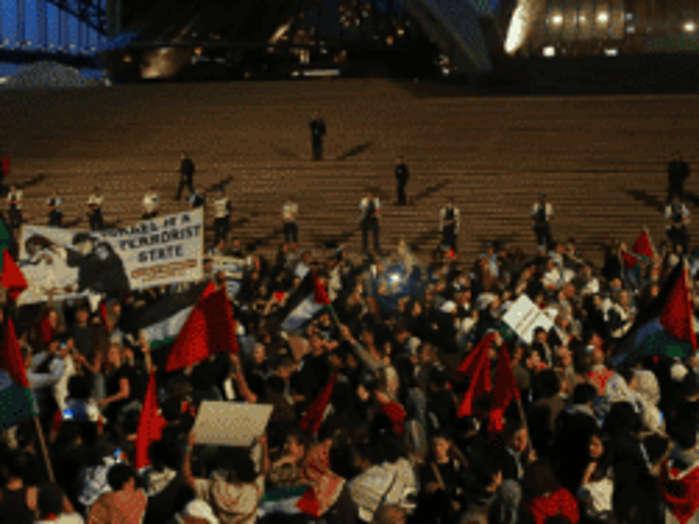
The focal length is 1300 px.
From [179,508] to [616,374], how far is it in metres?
3.80

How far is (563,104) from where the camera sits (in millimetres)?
29233

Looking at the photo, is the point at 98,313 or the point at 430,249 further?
the point at 430,249

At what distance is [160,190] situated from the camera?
26663mm

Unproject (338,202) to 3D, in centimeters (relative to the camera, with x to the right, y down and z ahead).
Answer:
(-22, -115, 2469)

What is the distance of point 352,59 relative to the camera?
4961 cm

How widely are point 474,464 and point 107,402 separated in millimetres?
2831

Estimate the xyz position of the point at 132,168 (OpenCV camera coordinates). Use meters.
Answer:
(-4.76, -2.05, 28.37)

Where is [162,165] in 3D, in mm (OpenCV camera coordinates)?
(-4078, -2108, 28299)

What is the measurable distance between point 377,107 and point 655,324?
23238mm

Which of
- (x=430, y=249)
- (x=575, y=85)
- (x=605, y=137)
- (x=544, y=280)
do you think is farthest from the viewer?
(x=575, y=85)

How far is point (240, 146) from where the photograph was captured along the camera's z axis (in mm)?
29157

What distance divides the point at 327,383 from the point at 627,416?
1.81m

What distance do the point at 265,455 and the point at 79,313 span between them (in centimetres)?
547

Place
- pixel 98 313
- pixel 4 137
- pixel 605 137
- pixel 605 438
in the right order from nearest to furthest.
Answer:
pixel 605 438
pixel 98 313
pixel 605 137
pixel 4 137

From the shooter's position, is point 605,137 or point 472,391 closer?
point 472,391

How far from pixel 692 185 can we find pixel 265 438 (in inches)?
726

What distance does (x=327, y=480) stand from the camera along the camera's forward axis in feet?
19.0

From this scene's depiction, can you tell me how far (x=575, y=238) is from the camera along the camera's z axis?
21.6 meters

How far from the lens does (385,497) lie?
560cm

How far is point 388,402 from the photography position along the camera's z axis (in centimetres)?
722

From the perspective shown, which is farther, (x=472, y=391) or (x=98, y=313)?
(x=98, y=313)

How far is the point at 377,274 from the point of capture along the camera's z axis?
1586cm
